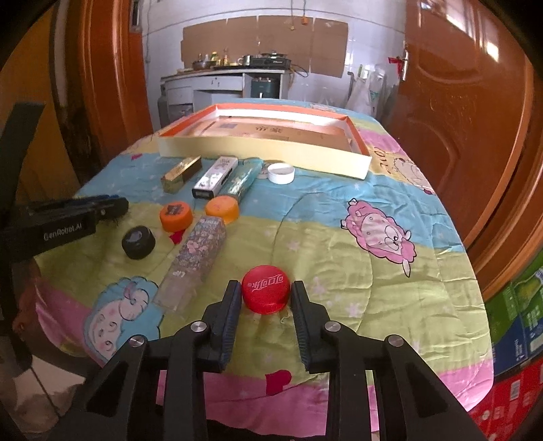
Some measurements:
Is the red cap at (266,288) less than 5.5 centimetres from the camera? Answer yes or no.
no
What's the camera's distance to the spot at (394,350) (centimetres)? Roughly is fine.
approx. 5 centimetres
Looking at this photo, what's the depth of the spot at (193,386) (centimetres)? Roughly is fine.
approx. 4 centimetres
Could you check which is nearer to the camera, the spot at (235,131) or the spot at (209,333)?
the spot at (209,333)
